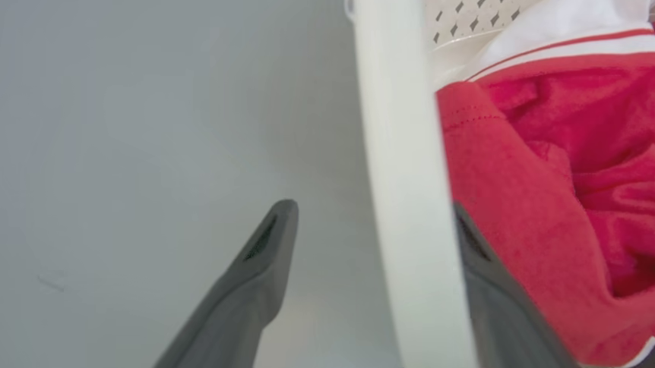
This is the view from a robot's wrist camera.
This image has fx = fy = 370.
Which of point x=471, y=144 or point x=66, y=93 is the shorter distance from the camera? point x=471, y=144
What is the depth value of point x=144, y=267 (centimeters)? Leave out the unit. 20.2
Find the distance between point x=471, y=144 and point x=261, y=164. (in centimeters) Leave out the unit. 11.8
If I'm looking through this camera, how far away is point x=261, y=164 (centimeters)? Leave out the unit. 20.5
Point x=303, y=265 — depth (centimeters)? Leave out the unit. 19.9
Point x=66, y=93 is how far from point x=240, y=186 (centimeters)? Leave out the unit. 11.1
